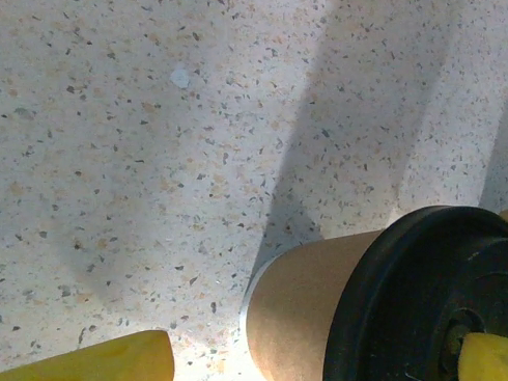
Up or down relative to the camera picture to get the arm pointing at the black lid? Tell me briefly.
Up, in the camera frame.
How far must I push the gripper forward so the fingertips line up with the black lid in mm? Roughly is fine. Tell me briefly.
8 mm ahead.
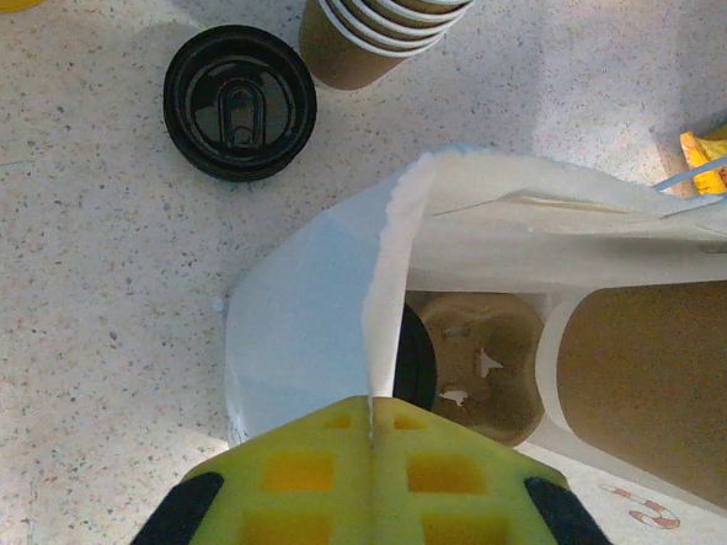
Up or down relative to the camera picture to get the arm pointing at the black lid seen at (x=238, y=89)? Tell me briefly.
Up, in the camera frame.
How far must I push the gripper forward so the fingertips line up with the black lid seen at (x=238, y=89) in mm? Roughly is fine. Tell me briefly.
246 mm ahead.
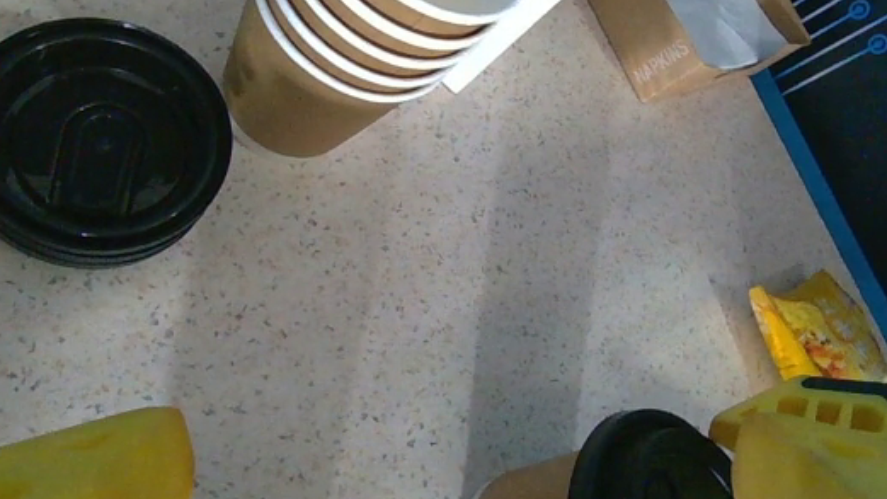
How far must I push the gripper forward so the fingertips line up with the black lid seen at (x=94, y=128) in mm? Roughly is fine. Tell me briefly.
168 mm ahead.
